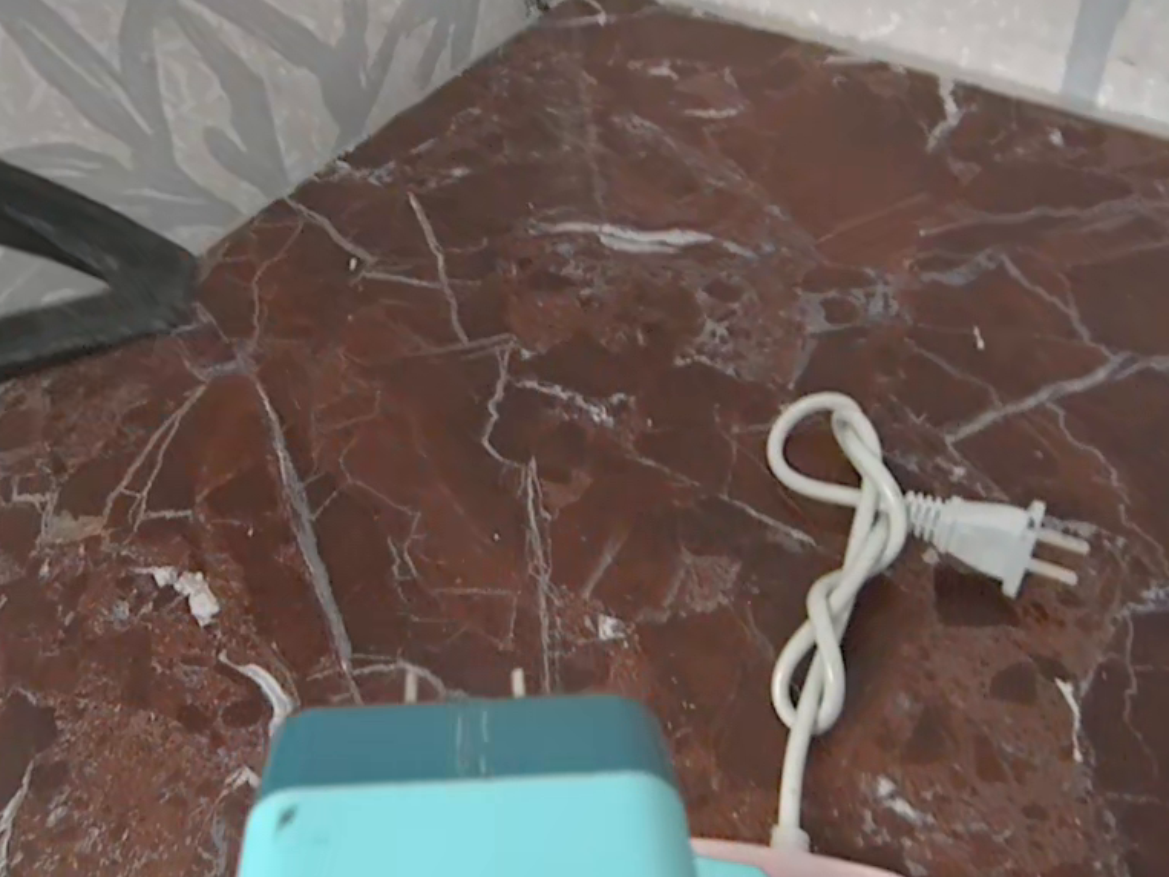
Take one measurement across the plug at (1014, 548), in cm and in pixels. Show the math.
Real span: about 5.8 cm
Opposite edges: (929, 543), (1085, 553)
Span in the image = sqrt((1085 - 929)^2 + (553 - 543)^2) = 156 px
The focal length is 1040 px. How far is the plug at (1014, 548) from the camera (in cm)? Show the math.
Depth = focal length * real span / span in the image = 1040 * 5.8 / 156 = 38.7 cm
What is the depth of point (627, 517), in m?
0.429
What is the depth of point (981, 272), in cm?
46.7
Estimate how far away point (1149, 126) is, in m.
0.523
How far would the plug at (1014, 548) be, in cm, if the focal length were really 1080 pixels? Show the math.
Depth = focal length * real span / span in the image = 1080 * 5.8 / 156 = 40.2 cm
